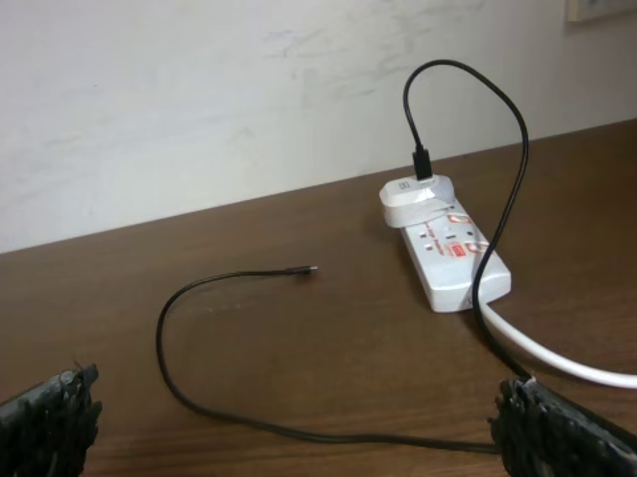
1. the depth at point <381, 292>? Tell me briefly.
Point <381, 292> appears at a camera distance of 15.2 inches.
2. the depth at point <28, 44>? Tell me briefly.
Point <28, 44> appears at a camera distance of 20.3 inches.
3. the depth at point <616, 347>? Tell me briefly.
Point <616, 347> appears at a camera distance of 11.3 inches.
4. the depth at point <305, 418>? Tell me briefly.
Point <305, 418> appears at a camera distance of 11.4 inches.
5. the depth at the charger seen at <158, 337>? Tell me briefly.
The charger seen at <158, 337> appears at a camera distance of 15.5 inches.
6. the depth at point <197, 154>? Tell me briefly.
Point <197, 154> appears at a camera distance of 23.3 inches.
